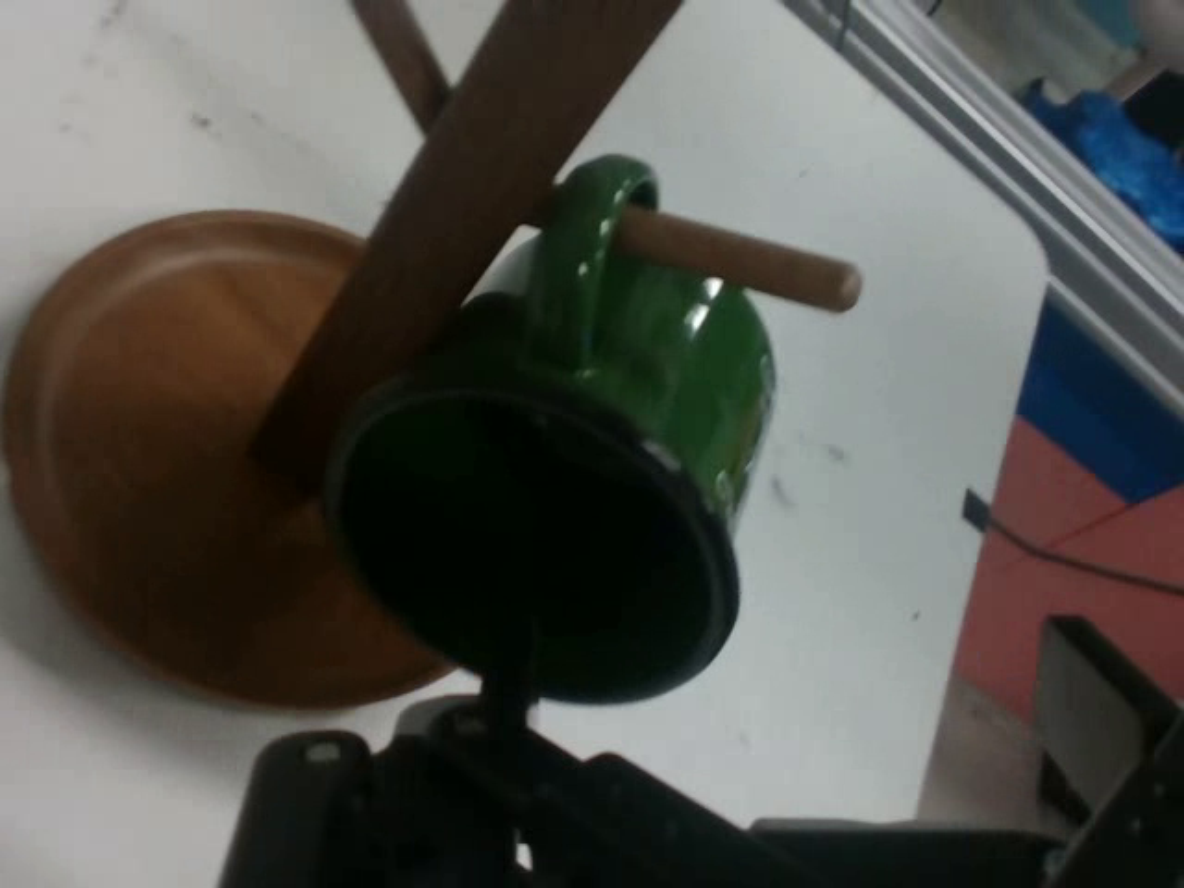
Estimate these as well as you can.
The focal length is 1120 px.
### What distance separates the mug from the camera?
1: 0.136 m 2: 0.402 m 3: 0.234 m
3

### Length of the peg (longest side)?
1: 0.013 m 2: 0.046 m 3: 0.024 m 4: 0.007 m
2

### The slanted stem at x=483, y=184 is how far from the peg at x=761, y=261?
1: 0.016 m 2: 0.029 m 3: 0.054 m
3

